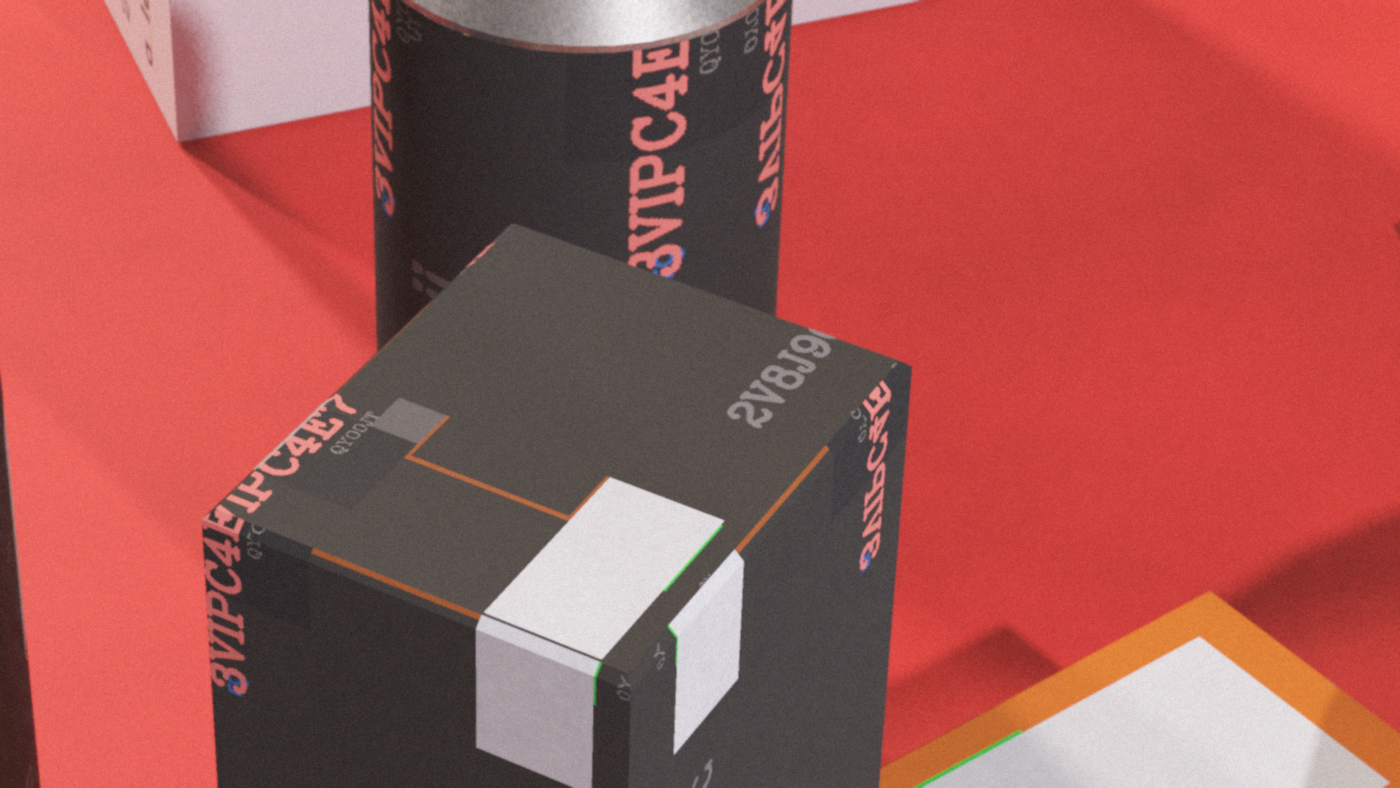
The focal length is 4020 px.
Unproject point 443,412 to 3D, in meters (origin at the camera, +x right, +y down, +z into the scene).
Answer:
(-0.020, 0.001, 0.316)

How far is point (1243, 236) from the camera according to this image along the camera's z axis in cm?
67.5

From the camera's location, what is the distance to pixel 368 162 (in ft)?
2.25

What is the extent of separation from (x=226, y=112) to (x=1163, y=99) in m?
0.16

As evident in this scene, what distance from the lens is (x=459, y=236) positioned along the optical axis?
19.64 inches

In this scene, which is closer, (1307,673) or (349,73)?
(1307,673)

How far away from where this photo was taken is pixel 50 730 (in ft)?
1.87

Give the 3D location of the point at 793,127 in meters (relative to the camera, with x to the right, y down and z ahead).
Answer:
(0.016, -0.046, 0.697)

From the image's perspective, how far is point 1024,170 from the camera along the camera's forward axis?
0.69 meters

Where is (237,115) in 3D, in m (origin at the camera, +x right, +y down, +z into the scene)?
(-0.079, -0.048, 0.687)

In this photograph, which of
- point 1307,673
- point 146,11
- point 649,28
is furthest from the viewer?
point 146,11

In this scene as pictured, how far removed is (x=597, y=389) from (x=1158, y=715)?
21.8cm

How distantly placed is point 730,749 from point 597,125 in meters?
0.18

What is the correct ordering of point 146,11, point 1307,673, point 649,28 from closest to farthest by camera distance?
point 649,28 → point 1307,673 → point 146,11

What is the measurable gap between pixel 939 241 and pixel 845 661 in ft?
1.12

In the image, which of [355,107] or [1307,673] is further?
[355,107]

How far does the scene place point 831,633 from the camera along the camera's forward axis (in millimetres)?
327

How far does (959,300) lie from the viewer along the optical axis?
2.160 ft

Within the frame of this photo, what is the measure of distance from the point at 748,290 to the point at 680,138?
0.03 m

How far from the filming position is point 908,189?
68.3 cm

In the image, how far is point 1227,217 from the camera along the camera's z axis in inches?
26.74

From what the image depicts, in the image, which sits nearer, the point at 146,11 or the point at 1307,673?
the point at 1307,673

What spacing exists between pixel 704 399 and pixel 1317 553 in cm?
30.7
